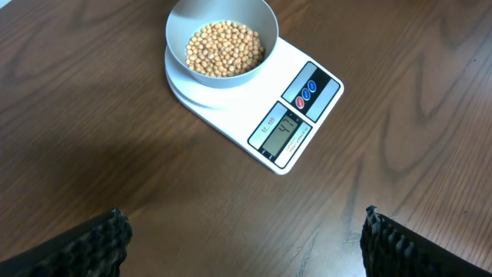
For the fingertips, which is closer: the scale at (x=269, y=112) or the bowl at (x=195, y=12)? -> The scale
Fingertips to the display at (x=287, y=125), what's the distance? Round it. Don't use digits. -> Twenty-three centimetres
